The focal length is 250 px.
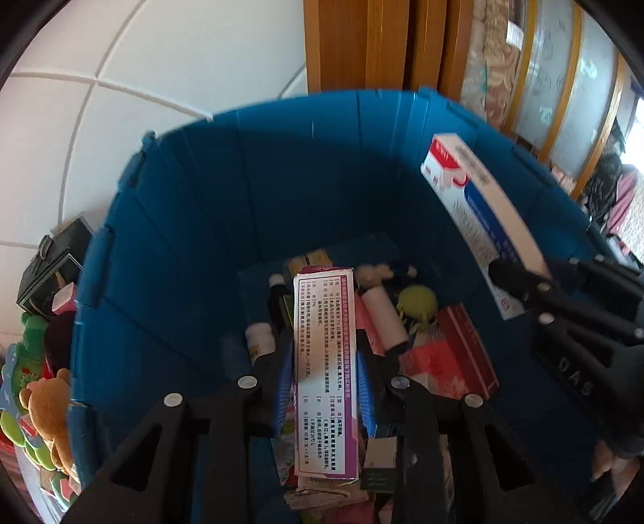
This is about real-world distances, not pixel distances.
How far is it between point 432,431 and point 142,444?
0.084 meters

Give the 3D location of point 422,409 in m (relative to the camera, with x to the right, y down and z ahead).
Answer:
(0.032, 0.043, 0.063)

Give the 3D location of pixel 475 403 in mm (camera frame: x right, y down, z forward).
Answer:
(52, 45, 62)

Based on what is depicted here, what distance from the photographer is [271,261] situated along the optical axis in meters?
0.449

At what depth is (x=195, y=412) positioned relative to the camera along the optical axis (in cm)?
6.4

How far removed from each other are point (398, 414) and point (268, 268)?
0.398m

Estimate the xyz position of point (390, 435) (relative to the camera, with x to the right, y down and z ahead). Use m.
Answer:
(0.023, 0.054, 0.066)

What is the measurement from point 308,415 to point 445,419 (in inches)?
2.28

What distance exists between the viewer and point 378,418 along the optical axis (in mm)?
67

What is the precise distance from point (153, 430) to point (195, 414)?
0.054ft

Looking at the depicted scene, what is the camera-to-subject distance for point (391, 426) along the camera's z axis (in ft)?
0.212

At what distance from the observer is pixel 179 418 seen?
5.7cm

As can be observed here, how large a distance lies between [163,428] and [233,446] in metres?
0.024

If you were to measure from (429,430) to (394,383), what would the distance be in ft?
0.082

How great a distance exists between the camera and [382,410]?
0.070 meters

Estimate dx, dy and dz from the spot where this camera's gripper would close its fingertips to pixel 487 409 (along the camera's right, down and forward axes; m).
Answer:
(0.055, 0.011, -0.073)

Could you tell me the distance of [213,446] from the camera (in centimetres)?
4.8

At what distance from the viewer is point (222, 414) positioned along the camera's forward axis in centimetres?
6.1

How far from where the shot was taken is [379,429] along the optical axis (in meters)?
0.065
